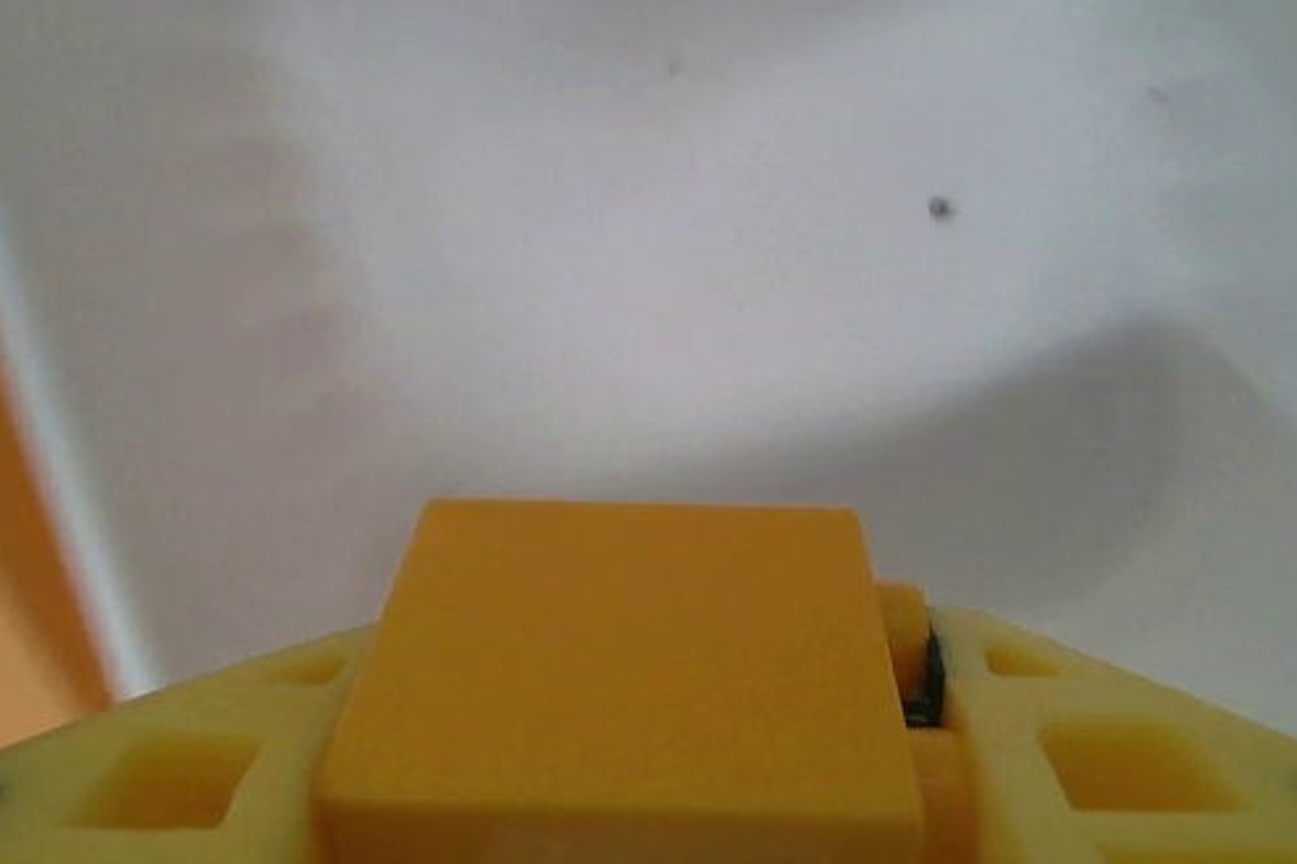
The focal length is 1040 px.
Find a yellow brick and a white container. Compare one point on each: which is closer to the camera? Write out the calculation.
Yellow brick: at (610, 702), depth ≈ 6.8 cm
White container: at (466, 59), depth ≈ 17.6 cm
Comparison: 6.8 < 17.6
Closer: yellow brick
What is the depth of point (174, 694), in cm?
7.4
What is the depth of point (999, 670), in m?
0.079
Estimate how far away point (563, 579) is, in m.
0.078
